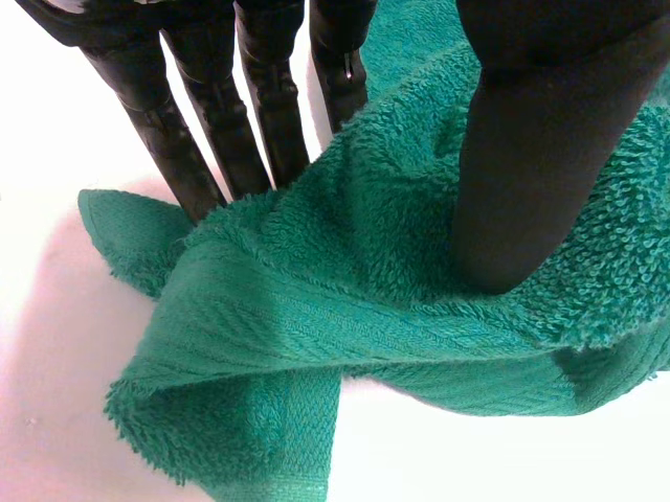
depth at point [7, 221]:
183 millimetres
